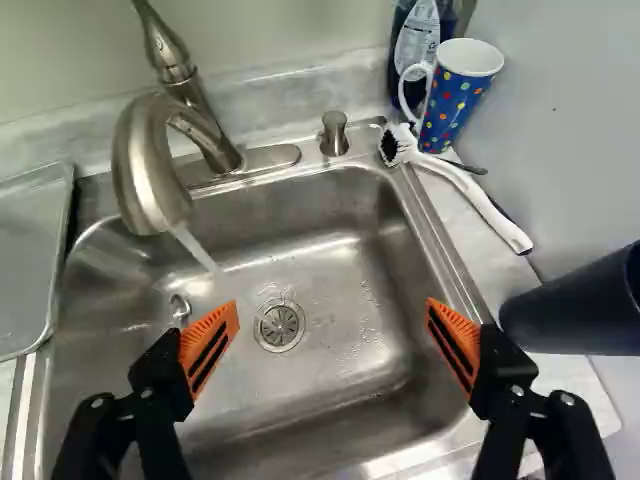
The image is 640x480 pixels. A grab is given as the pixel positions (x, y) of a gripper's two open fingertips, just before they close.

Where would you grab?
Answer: [[315, 133], [352, 130]]

